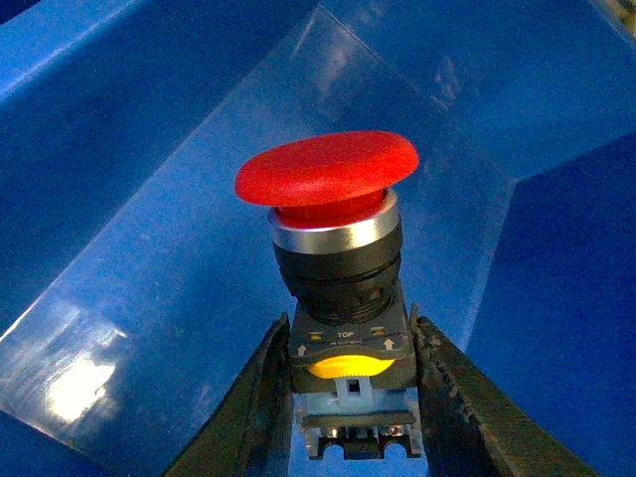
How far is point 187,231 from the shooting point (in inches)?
11.42

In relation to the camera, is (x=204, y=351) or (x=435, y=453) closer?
(x=435, y=453)

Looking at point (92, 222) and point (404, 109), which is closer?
point (92, 222)

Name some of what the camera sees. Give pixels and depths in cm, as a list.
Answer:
- box (150, 269): 27.0 cm
- red button (333, 239): 7.9 cm

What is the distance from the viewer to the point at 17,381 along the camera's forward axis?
0.220 metres

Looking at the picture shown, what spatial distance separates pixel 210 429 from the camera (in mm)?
66

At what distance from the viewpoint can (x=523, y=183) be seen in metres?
0.470

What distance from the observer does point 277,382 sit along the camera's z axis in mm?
78

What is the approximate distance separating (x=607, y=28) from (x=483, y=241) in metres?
0.217

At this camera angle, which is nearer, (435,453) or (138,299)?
(435,453)

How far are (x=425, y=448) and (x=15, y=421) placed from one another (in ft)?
0.766

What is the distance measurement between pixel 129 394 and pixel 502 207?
1.383 feet

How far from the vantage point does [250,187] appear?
0.267 ft

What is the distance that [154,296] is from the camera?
0.876 ft

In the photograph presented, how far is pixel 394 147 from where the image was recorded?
0.083m

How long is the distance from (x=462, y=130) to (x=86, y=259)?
0.410 meters

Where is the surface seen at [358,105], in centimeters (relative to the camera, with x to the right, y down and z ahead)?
(4.2, -14.4, 41.4)

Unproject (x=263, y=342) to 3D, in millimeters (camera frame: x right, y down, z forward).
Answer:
(-11, 21, 83)
